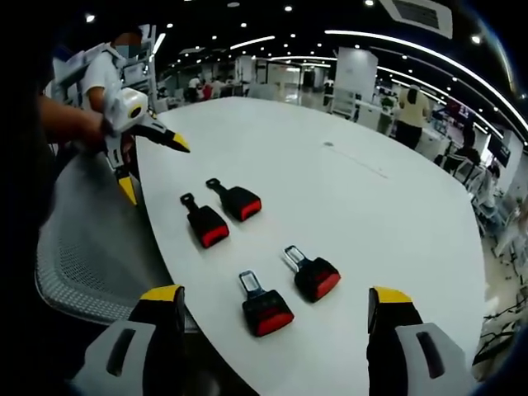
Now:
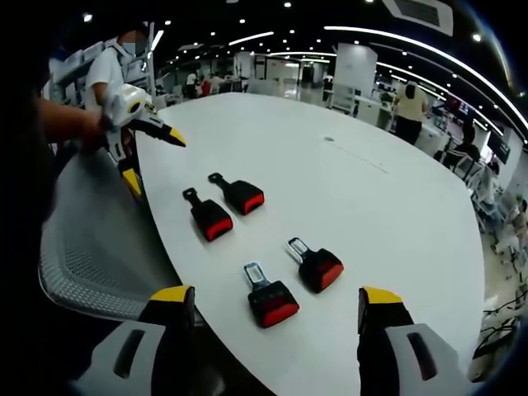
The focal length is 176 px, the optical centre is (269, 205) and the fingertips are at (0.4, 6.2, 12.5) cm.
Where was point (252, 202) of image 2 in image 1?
[249, 209]
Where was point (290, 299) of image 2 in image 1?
[285, 308]
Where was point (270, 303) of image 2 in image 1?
[264, 312]
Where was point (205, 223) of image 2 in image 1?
[201, 230]
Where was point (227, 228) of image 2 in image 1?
[223, 235]
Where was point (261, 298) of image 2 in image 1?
[255, 307]
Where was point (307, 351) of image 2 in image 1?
[302, 360]
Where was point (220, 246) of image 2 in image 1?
[216, 253]
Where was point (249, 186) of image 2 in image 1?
[246, 193]
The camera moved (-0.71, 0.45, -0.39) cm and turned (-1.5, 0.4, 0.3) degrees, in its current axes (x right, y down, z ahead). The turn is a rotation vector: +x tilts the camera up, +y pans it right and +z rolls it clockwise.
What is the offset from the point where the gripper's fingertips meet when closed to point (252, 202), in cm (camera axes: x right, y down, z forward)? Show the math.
Match in image 1: (249, 209)
Lens distortion: small
Corrected for the turn = (249, 209) rotated by (1.5, -0.4, -0.3) degrees = (248, 205)
Parallax in x = 248 − 252 = -4 px, too small to triangulate
Estimated depth ≈ 31.5 cm
Right of the camera = (x − centre x) × depth ÷ focal length = (252 − 269) × 31.5 ÷ 176 = -3.0 cm
Down from the camera = (y − centre y) × depth ÷ focal length = (202 − 205) × 31.5 ÷ 176 = -0.5 cm
From the fingertips = (right, down, depth) − fingertips = (-3.0, -0.5, 31.5) − (0.4, 6.2, 12.5) = (-3.4, -6.7, 19.0) cm
Between the fingers? no
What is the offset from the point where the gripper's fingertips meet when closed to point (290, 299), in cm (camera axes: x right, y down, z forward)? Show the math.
Match in image 1: (285, 308)
Lens distortion: too large to triangulate
Estimated depth ≈ 19.1 cm
Right of the camera ≈ 2.6 cm
Down from the camera ≈ 11.4 cm
From the fingertips = (right, down, depth) − fingertips = (2.6, 11.4, 19.1) − (0.4, 6.2, 12.5) = (2.2, 5.2, 6.6) cm
Between the fingers? no
